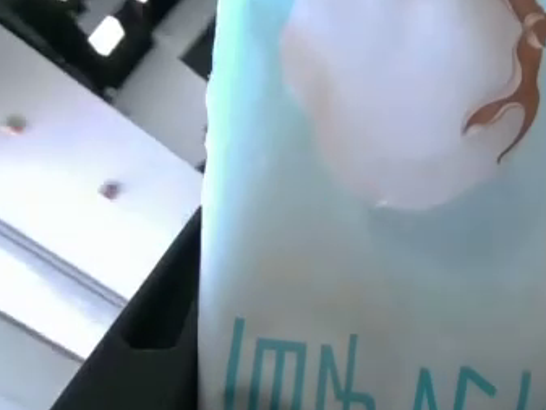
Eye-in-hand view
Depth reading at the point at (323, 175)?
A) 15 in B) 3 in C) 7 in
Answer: B
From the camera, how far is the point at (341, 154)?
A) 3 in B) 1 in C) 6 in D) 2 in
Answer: A
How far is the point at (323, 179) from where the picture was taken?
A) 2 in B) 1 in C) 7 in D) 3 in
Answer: D
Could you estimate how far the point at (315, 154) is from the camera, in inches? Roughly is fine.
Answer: 3 in
